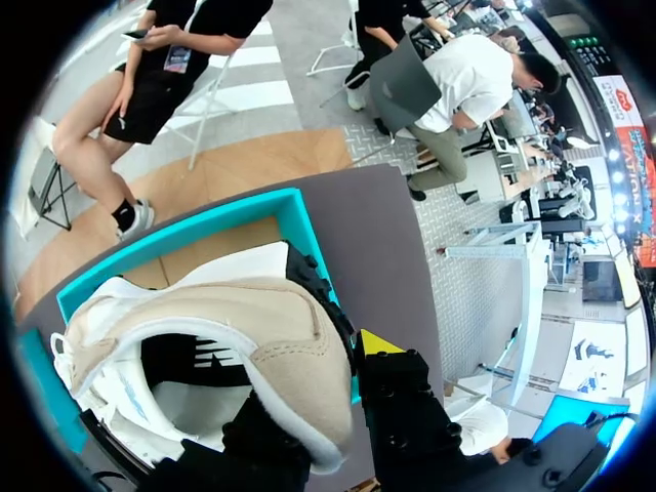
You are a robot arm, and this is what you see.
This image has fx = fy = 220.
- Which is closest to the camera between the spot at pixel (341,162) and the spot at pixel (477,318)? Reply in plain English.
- The closer one is the spot at pixel (341,162).
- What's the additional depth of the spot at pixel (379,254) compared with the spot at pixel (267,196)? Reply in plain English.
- By about 24.0 centimeters.
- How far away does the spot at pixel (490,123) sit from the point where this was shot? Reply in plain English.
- Roughly 88.2 centimeters.
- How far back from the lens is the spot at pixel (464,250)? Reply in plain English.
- The camera is 140.0 centimeters from the spot at pixel (464,250).
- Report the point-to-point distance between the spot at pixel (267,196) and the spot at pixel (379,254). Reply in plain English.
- Around 29.3 centimeters.
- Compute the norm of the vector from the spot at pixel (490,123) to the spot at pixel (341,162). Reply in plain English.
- ~98.0 centimeters
